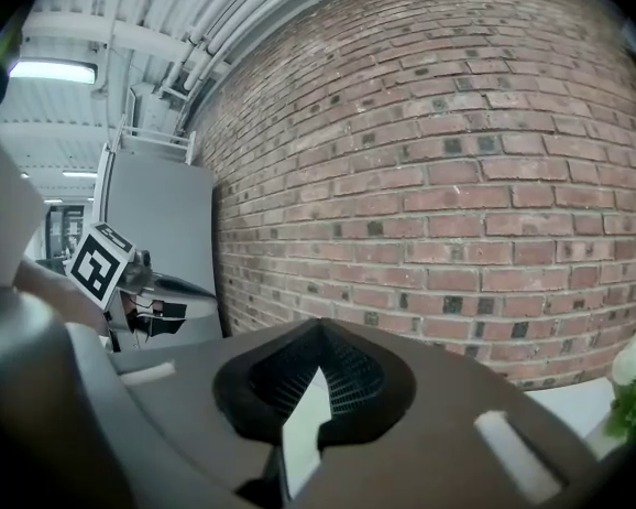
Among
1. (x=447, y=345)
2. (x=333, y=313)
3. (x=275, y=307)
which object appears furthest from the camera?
(x=275, y=307)

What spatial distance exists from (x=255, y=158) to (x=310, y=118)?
300mm

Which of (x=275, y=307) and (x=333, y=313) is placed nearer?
(x=333, y=313)

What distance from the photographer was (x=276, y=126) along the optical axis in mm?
538

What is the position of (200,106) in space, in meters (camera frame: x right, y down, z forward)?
(-1.261, -1.523, 1.152)

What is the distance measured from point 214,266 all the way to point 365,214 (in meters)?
0.948

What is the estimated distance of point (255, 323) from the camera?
0.722 metres

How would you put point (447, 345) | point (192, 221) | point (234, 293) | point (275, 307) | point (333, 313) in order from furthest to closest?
1. point (234, 293)
2. point (192, 221)
3. point (275, 307)
4. point (333, 313)
5. point (447, 345)

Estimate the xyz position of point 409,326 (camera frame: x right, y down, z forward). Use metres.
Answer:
(0.220, 0.178, 0.357)

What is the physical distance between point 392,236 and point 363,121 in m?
0.317

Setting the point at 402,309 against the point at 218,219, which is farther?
the point at 218,219

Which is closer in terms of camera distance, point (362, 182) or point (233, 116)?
point (362, 182)

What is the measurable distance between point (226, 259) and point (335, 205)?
2.238 ft

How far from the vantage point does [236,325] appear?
848mm

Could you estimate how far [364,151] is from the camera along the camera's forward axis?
371mm

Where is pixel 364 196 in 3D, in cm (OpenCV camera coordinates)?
(11.6, -14.3, 38.7)

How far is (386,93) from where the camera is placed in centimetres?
30.6

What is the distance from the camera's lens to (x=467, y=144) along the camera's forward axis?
0.774ft

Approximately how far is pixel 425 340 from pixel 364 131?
1.806 ft

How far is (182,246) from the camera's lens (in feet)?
2.142

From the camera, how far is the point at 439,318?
31.7cm

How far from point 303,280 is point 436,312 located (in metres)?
0.381

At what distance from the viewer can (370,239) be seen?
0.394m
